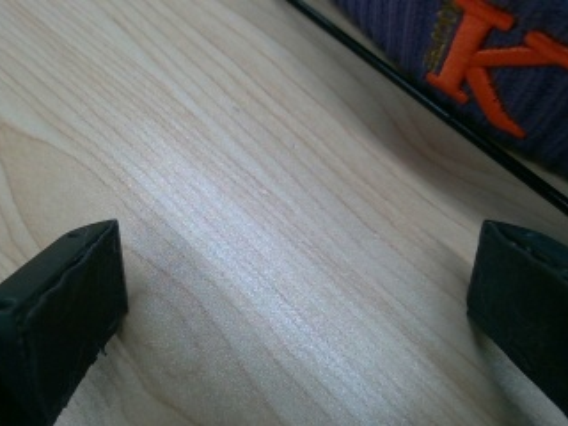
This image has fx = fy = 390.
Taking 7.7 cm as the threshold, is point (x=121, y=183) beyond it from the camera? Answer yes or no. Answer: yes
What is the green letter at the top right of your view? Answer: The letter at the top right is orange rather than green, and it looks like a K.
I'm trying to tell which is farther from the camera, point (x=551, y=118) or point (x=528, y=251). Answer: point (x=551, y=118)
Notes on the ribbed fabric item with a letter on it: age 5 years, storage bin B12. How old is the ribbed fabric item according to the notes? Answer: The notes say it is 5 years old.
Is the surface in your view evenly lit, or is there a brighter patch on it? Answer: There is a brighter, shiny patch running through the middle of the surface.
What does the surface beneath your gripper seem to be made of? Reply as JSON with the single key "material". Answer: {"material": "wood or wood-look laminate"}
